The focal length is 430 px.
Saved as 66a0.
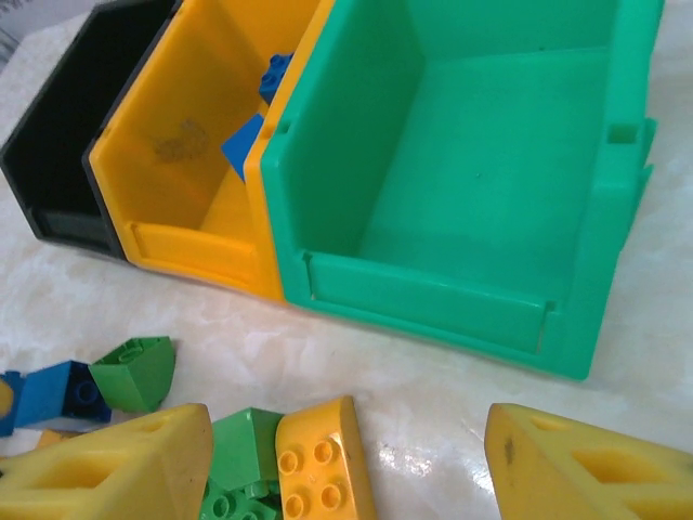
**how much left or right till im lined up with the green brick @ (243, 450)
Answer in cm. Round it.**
4 cm to the left.

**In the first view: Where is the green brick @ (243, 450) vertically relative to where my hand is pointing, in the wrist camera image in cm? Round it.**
7 cm down.

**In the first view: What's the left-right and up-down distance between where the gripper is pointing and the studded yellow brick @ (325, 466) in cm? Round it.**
1 cm to the left, then 7 cm down.

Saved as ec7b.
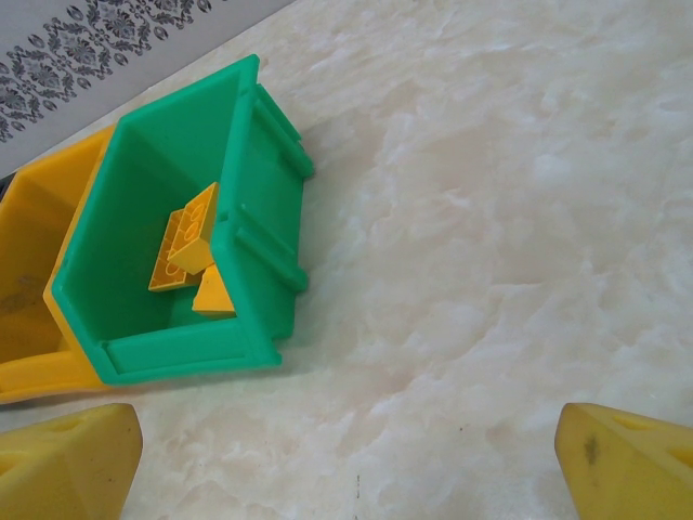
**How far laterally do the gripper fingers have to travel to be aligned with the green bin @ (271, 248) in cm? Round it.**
4 cm to the left.

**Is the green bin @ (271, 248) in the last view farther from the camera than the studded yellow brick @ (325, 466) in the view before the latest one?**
Yep.

